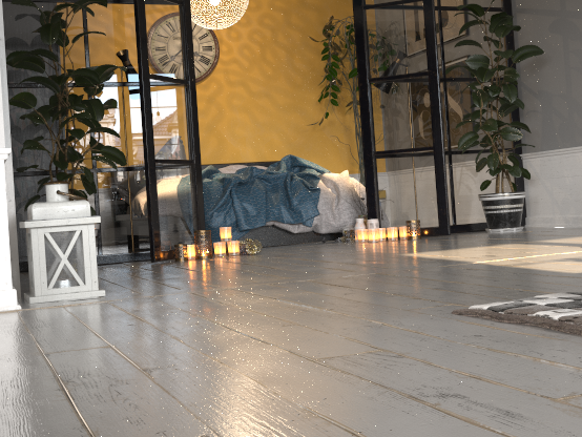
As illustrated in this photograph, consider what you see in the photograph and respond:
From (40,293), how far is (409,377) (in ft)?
8.04

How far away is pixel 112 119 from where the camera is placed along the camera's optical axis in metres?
6.43

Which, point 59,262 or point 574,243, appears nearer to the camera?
point 59,262

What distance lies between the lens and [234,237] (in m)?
7.12

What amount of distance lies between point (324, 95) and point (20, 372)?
7925mm

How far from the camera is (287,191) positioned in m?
7.35

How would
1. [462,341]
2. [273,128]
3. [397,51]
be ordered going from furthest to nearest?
[273,128] > [397,51] > [462,341]

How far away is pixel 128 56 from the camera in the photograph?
646cm

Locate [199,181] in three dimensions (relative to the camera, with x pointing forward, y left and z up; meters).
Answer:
(6.57, 0.64, 0.26)

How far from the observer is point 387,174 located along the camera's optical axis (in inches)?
274

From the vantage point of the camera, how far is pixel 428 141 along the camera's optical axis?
267 inches

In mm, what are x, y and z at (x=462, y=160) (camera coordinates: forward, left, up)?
(7281, -1362, 462)

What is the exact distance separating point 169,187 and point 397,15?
2.15m

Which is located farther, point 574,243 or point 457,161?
point 457,161

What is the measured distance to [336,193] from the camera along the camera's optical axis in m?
7.49

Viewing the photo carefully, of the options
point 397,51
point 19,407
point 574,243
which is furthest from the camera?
point 397,51

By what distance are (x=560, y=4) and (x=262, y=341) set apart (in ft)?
17.6

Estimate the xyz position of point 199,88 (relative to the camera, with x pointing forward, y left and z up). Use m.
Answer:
(9.33, 0.91, 1.29)

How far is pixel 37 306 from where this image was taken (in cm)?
359

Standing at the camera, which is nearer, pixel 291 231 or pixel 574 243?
pixel 574 243

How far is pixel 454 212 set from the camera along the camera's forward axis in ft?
23.8

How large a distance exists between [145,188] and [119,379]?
15.5 ft

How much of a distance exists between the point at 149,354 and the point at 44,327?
2.82ft
